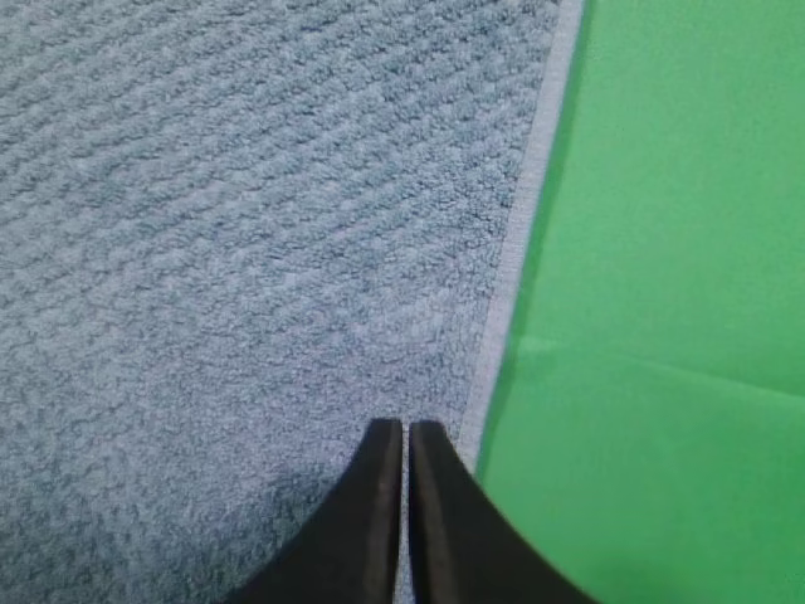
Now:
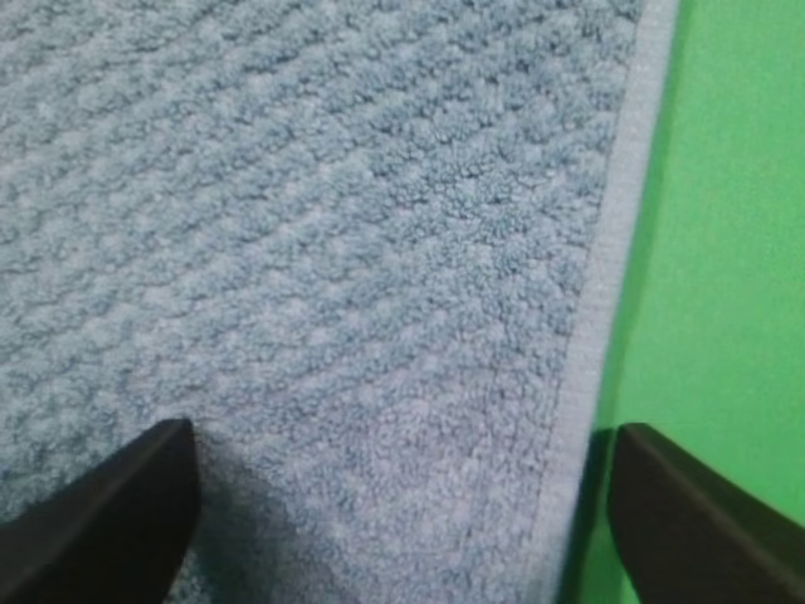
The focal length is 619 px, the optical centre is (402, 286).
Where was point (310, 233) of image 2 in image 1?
[342, 137]
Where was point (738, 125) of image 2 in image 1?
[623, 73]
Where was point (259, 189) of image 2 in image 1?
[309, 108]
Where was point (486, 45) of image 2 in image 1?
[460, 17]
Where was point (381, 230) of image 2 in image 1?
[389, 136]
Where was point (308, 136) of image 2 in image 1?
[342, 73]
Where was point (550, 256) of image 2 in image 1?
[499, 155]
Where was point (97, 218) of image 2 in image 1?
[201, 124]
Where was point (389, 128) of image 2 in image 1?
[396, 69]
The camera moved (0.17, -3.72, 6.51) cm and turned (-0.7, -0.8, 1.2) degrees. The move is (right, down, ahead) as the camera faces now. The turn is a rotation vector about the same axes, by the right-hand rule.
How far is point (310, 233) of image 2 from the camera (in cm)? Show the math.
Same point in image 1: (342, 137)
Lens distortion: small
With the camera's turn undone = (342, 137) rotated by (0.7, 0.8, -1.2) degrees = (347, 130)
Disparity in y = 130 - 233 = -103 px
Pixels from centre = 130 - 286 = -156 px
Depth = (focal length * move down - pixels from centre * move ahead) / disparity = (619 * (-3.72) - (-156) * 6.51) / (-103) = (-2302.68 - (-1015.56)) / (-103) = -1287.12 / (-103) = 12.5 cm
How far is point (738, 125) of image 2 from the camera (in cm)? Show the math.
Same point in image 1: (623, 73)
Lens distortion: small
With the camera's turn undone = (623, 73) rotated by (0.7, 0.8, -1.2) degrees = (629, 59)
Disparity in x = 629 - 738 = -109 px
Pixels from centre = 629 - 402 = 227 px
Depth = (focal length * move right - pixels from centre * move ahead) / disparity = (619 * 0.17 - 227 * 6.51) / (-109) = (105.23 - 1477.77) / (-109) = -1372.54 / (-109) = 12.6 cm
